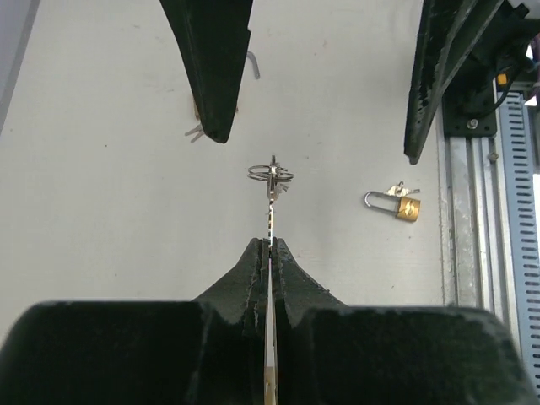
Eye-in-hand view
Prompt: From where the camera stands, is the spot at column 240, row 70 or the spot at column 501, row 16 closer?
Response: The spot at column 240, row 70.

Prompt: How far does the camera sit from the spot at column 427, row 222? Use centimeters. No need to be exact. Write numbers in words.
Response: Forty-five centimetres.

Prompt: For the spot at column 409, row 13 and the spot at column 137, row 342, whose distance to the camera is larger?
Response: The spot at column 409, row 13.

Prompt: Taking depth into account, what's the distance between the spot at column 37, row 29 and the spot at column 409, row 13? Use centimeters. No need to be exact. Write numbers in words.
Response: Sixty-six centimetres.

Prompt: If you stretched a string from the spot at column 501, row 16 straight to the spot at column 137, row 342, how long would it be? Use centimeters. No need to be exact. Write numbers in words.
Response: Forty-eight centimetres.

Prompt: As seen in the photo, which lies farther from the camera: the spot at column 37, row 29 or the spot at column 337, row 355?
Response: The spot at column 37, row 29.

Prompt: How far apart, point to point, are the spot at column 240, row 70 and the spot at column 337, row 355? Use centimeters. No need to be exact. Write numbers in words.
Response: Fourteen centimetres.

